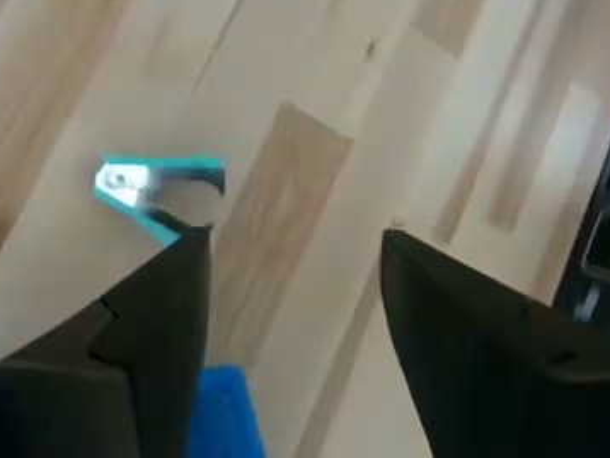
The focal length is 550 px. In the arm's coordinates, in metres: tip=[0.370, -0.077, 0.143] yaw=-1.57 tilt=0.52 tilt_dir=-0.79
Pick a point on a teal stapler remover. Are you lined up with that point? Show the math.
Teal stapler remover: at (155, 179)
Spot straight below the gripper: (153, 203)
Error right in the image ≈ 0.001 m
Error up in the image ≈ 0.011 m
Image right, in the arm's axes = (cos(yaw), sin(yaw)) = (cos(-1.57), sin(-1.57)) = (0.001, -1.000)
Image up, in the arm's axes = (-sin(yaw), cos(yaw)) = (1.000, 0.001)
Move = error right × image right + error up × image up = 0.001 × (0.001, -1.000) + 0.011 × (1.000, 0.001) = (0.011, -0.001) m
New position = tip + move = (0.370, -0.077) + (0.011, -0.001) = (0.381, -0.078) m
Distance to move = √(0.011² + (-0.001)²) = 0.011 m
Lined up (within 0.02 m)? 0.011 < 0.02, so yes
